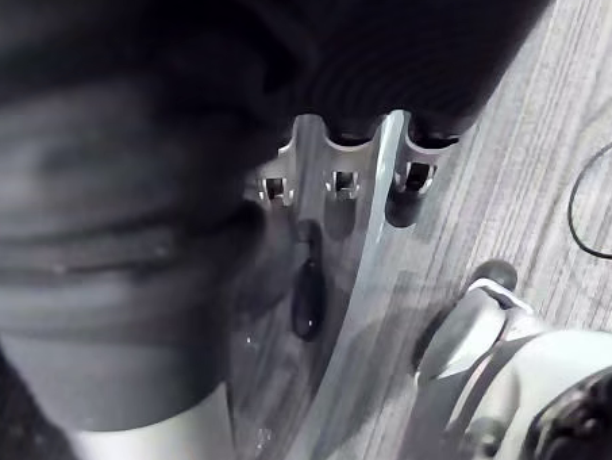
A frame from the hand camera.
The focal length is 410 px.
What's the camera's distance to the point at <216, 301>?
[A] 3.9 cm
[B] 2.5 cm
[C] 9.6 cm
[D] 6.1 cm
[D]
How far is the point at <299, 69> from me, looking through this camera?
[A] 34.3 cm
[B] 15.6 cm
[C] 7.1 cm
[C]
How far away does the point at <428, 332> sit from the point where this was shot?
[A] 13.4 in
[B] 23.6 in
[B]
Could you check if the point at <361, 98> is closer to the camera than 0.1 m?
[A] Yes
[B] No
[A]
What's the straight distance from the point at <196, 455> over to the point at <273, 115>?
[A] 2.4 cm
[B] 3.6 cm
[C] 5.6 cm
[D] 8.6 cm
[C]
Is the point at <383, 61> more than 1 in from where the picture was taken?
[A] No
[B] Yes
[B]
